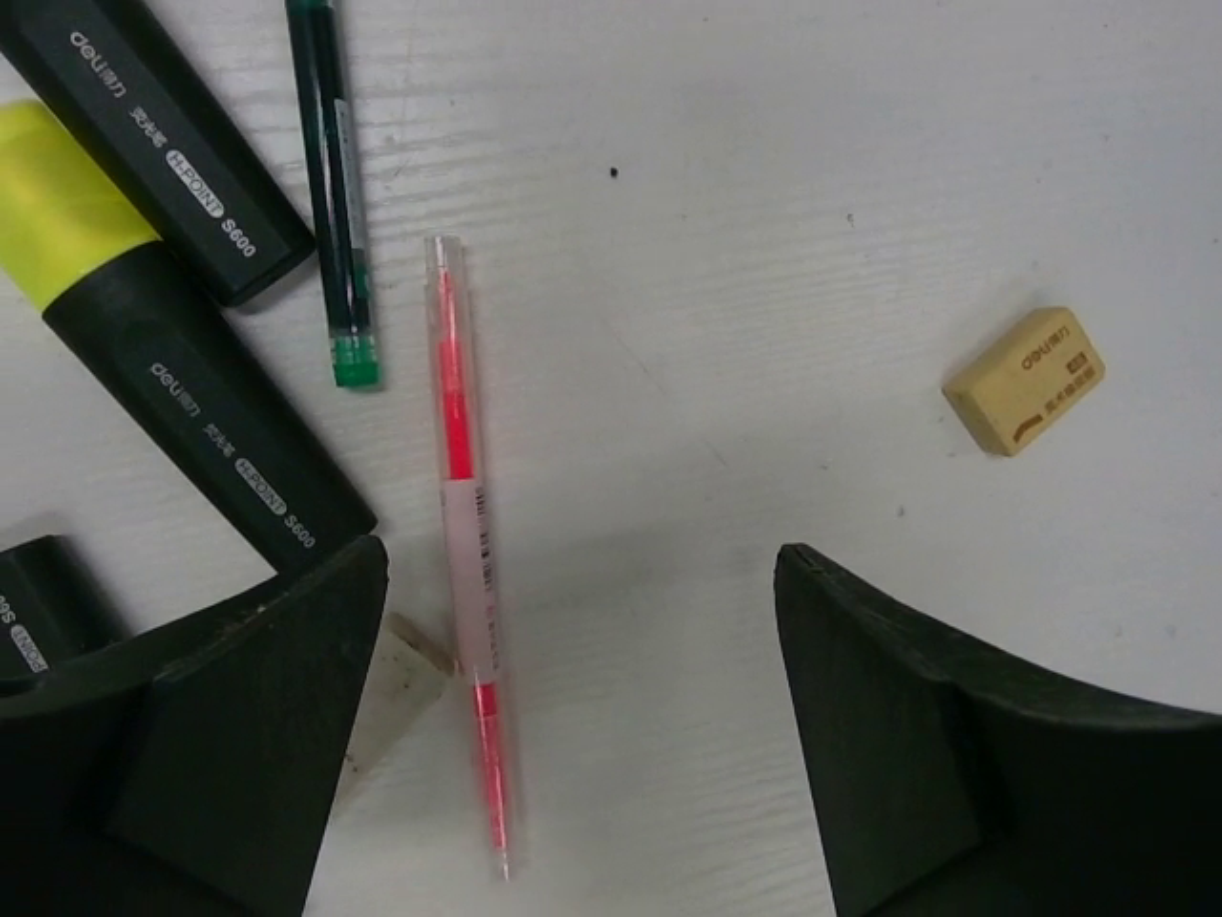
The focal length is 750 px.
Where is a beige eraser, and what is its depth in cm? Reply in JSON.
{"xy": [1041, 367], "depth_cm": 17.7}
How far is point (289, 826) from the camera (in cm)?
10.6
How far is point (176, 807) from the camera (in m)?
0.08
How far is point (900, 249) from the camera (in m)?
0.18
